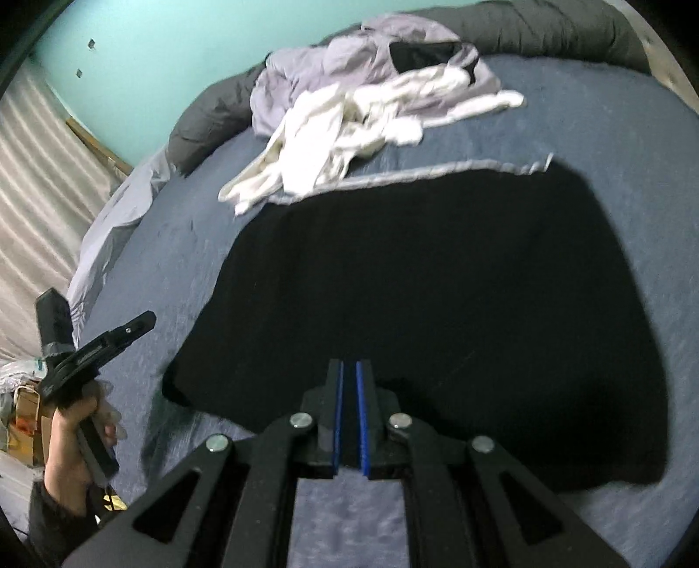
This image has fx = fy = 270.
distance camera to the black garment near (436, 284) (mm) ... 187
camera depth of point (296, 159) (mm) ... 333
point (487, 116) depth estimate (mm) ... 284
